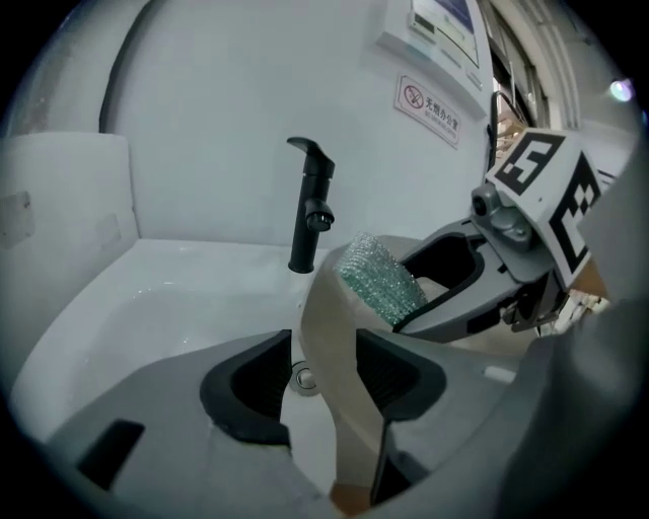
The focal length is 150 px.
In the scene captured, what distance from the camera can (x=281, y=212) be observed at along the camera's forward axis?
29.8 centimetres

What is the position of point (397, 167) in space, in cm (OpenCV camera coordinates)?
(17.1, -21.3, 31.4)

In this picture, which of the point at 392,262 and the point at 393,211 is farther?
the point at 393,211

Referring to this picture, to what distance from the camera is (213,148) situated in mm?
216

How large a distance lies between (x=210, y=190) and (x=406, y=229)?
0.469 metres

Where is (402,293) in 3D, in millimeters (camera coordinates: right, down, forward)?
(65, 31, 120)

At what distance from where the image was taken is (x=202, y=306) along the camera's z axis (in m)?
0.172

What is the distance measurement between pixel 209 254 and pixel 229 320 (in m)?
0.129

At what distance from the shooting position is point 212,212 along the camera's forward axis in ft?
0.855

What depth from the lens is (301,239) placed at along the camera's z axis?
22.6cm

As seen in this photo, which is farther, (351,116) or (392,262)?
(351,116)

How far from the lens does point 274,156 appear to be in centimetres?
25.4

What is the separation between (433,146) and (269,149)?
0.414m

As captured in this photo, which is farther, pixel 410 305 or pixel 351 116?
pixel 351 116

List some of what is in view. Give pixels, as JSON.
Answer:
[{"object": "beige pan handle", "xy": [340, 405]}]

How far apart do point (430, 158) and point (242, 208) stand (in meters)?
0.479

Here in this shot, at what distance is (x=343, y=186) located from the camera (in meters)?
0.305

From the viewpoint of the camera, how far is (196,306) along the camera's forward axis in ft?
0.548
